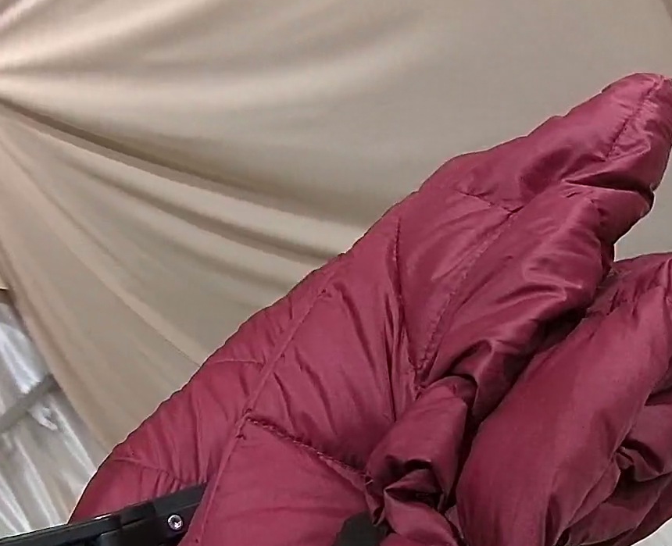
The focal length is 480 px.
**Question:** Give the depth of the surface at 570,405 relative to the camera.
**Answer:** 84 millimeters, roughly.

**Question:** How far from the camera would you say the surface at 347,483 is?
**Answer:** Approximately 123 millimeters.

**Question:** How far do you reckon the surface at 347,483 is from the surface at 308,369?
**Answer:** Approximately 39 millimeters.

